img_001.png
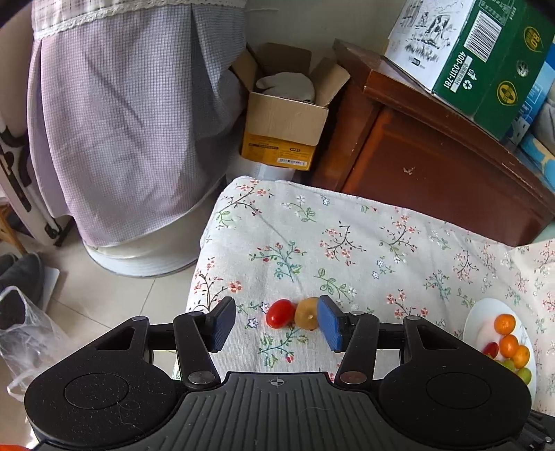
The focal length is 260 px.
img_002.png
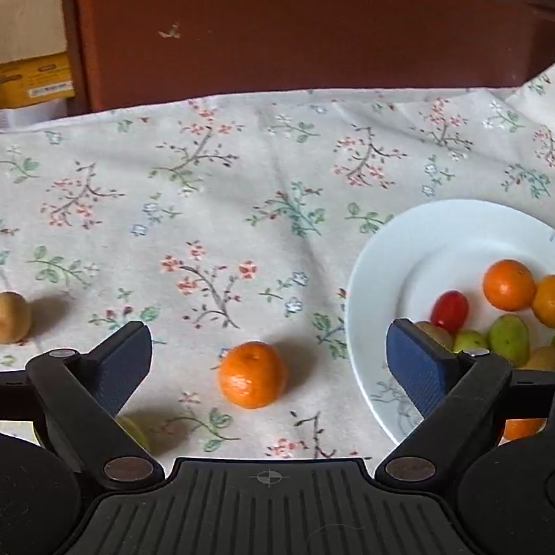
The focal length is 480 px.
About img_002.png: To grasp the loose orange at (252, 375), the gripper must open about 0.03 m.
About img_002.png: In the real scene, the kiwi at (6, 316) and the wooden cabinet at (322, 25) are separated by 0.28 m, point to point.
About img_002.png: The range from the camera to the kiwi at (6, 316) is 0.22 m.
